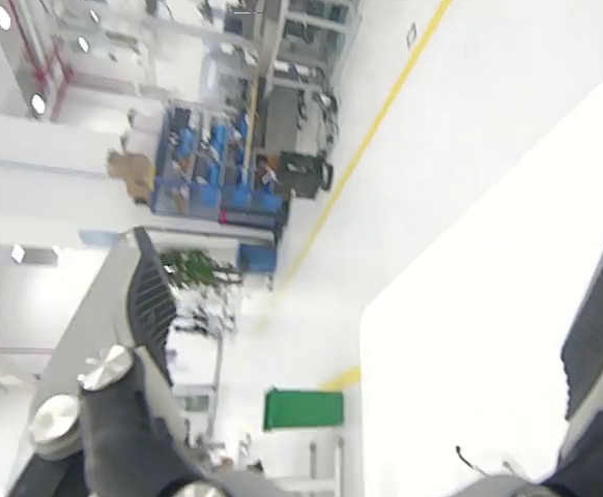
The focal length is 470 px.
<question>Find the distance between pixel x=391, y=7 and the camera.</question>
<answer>293 cm</answer>
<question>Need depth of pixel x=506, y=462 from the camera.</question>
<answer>40 cm</answer>
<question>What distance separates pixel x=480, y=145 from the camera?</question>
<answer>169 cm</answer>
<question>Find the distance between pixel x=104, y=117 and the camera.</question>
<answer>701 cm</answer>
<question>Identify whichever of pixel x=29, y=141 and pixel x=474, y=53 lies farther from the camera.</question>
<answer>pixel x=29, y=141</answer>
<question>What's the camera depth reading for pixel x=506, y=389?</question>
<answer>41 cm</answer>
